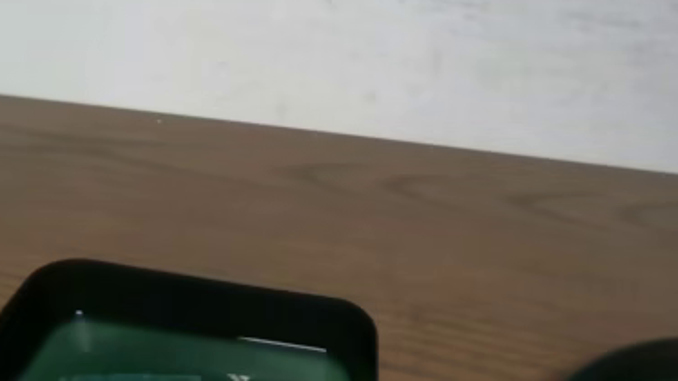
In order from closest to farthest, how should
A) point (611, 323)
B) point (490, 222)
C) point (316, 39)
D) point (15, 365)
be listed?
1. point (15, 365)
2. point (611, 323)
3. point (490, 222)
4. point (316, 39)

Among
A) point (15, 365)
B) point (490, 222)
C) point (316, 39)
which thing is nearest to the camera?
point (15, 365)

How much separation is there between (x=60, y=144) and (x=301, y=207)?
0.785 feet

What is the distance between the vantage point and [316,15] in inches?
22.53

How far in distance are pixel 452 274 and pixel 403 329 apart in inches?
3.03

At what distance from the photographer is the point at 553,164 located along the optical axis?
623mm

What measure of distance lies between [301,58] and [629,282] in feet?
1.134

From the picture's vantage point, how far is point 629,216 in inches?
21.45

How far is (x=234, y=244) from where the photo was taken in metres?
0.422

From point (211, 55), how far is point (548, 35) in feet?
1.055

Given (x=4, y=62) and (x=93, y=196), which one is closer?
(x=93, y=196)

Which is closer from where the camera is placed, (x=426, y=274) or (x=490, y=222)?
(x=426, y=274)

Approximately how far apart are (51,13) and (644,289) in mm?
580

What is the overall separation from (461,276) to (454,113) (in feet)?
0.766

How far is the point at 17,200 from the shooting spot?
0.431 metres

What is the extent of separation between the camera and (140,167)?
1.659 ft

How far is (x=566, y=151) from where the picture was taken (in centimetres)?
63.2

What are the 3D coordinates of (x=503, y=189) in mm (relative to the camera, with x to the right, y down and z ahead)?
(146, 0, 559)

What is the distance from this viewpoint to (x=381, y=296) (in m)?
0.394

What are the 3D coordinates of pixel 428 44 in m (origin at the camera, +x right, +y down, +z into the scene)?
(0.083, -0.139, 0.585)

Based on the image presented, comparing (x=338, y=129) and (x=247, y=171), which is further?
(x=338, y=129)

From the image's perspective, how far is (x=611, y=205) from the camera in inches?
22.11

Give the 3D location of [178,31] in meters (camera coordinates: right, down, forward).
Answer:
(-0.161, -0.159, 0.580)
